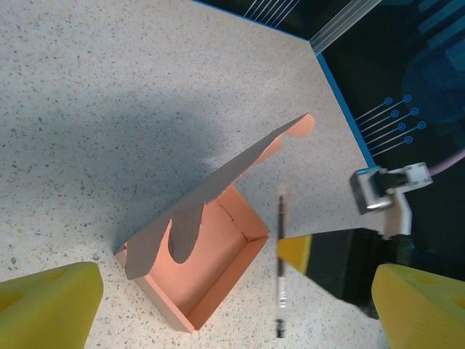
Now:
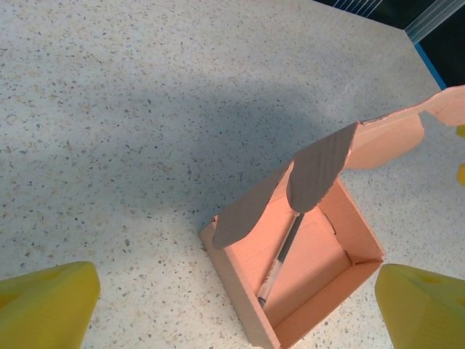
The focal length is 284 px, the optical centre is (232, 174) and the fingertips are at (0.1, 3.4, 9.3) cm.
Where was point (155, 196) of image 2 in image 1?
[45, 213]
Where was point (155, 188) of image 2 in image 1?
[45, 206]
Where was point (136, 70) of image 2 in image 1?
[26, 86]
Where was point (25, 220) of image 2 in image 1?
out of view
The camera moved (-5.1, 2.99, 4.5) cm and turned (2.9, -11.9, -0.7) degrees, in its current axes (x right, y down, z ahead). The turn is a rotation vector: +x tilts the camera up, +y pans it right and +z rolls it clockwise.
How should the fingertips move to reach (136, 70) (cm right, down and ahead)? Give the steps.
Same point in image 1: (26, 86)
Lens distortion: small
Without the rotation = (26, 86) rotated by (-2.9, 11.9, 0.7) degrees = (108, 109)
Shift in y = 109 - 70 = 39 px
Pixels from centre = 109 - 174 = -65 px
Depth = (focal length * move down - pixels from centre * move ahead) / shift = (284 * 2.99 - (-65) * 4.5) / 39 = (849.16 - (-292.5)) / 39 = 1141.66 / 39 = 29.3 cm
Right of the camera = (x - centre x) * depth / focal length = (136 - 232) * 29.3 / 284 = -9.9 cm
Down from the camera = (y - centre y) * depth / focal length = (70 - 174) * 29.3 / 284 = -10.7 cm
Offset = (right, down, depth) - fingertips = (-9.9, -10.7, 29.3) - (0.1, 3.4, 9.3) = (-10.0, -14.1, 20.0) cm
Is that point where the fingertips would close? no
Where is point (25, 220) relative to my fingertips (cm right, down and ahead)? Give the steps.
Same point in image 1: out of view, so can't triangulate
Depth ~ 19.7 cm
Right of the camera ~ -14.6 cm
Down from the camera ~ 3.3 cm
Offset = (right, down, depth) - fingertips = (-14.6, 3.3, 19.7) - (0.1, 3.4, 9.3) = (-14.7, -0.1, 10.4) cm
Is that point where the fingertips would close? no
